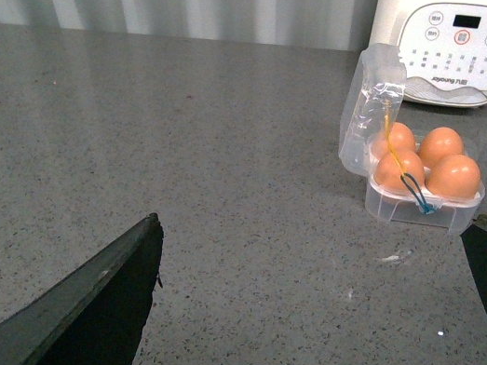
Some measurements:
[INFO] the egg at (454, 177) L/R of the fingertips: right
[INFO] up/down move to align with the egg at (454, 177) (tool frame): down 10.4 cm
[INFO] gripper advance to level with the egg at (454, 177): 17.7 cm
